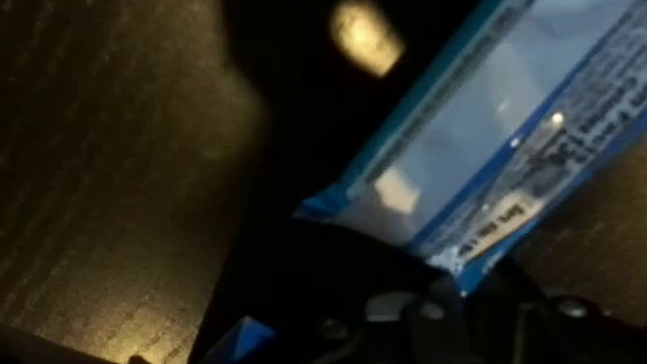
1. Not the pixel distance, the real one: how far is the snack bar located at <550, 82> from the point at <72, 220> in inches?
4.9 inches
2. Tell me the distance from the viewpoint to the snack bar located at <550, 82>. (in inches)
4.9 inches
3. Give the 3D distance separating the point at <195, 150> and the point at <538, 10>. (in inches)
3.3 inches
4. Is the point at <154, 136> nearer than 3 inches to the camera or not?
no
